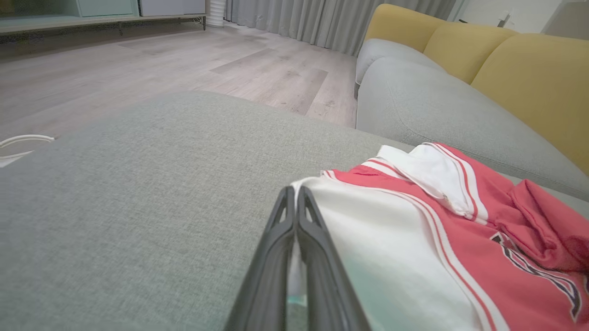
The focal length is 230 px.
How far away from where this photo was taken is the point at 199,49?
1825 mm

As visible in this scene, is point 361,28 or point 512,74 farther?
point 361,28

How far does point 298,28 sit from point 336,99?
7.333ft

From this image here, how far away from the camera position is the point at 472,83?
1.302 metres

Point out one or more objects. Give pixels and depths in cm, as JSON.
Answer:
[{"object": "yellow backrest", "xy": [529, 77], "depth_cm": 89.6}]

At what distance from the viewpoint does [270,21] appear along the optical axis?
10.505ft

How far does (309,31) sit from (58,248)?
12.154ft

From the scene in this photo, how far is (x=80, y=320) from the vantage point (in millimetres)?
106

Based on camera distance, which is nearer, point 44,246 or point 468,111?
point 44,246

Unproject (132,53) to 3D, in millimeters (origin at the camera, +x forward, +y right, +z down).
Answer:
(1450, -1071, -808)

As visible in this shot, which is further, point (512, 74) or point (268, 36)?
point (268, 36)

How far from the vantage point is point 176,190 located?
0.594 ft

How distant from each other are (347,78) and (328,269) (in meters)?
2.308

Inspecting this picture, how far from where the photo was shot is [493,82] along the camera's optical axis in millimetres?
1111

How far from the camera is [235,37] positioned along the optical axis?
2.501 metres

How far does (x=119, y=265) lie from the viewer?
129 millimetres

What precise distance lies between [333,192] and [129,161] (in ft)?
0.618

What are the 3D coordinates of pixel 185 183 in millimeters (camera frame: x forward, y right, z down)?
(188, -91, 7)
